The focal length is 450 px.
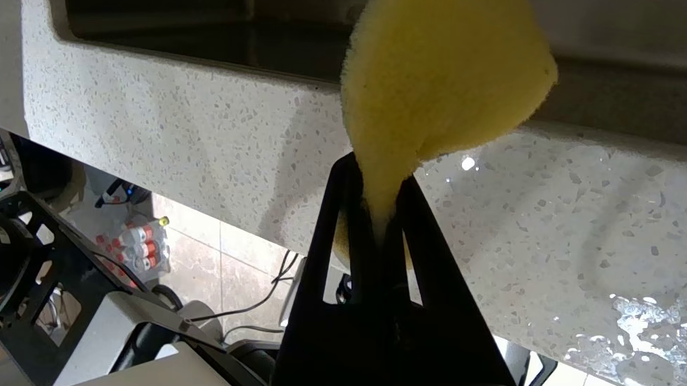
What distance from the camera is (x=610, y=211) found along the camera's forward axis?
6.97 inches

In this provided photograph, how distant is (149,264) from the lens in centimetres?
186.6

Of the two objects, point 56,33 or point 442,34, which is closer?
point 442,34

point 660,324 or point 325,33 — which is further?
point 325,33

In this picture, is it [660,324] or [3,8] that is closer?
[660,324]

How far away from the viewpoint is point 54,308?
0.50 meters

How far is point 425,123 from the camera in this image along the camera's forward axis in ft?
0.34

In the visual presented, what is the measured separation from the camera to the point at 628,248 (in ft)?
0.58

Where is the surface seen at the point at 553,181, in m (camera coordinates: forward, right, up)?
(0.185, 0.085, 0.005)

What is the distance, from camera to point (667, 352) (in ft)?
0.59

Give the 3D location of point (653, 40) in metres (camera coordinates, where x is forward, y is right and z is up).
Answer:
(0.331, 0.225, 0.111)

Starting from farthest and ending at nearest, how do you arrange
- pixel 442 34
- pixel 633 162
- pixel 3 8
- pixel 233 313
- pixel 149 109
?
pixel 233 313
pixel 3 8
pixel 149 109
pixel 633 162
pixel 442 34

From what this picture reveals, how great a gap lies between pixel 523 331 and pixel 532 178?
73mm

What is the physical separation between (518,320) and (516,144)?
0.269ft

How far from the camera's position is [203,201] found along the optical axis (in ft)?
1.01

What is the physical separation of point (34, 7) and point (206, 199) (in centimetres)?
22.6

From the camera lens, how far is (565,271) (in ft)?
0.63

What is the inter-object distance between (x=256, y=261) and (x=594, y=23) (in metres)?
1.44

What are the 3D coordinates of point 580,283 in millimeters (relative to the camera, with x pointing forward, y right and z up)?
(191, 99, -38)

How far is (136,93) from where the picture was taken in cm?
31.4

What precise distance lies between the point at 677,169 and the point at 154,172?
1.011ft

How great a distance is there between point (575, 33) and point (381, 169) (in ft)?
1.08

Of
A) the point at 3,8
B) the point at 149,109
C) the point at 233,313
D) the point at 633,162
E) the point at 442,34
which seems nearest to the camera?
the point at 442,34
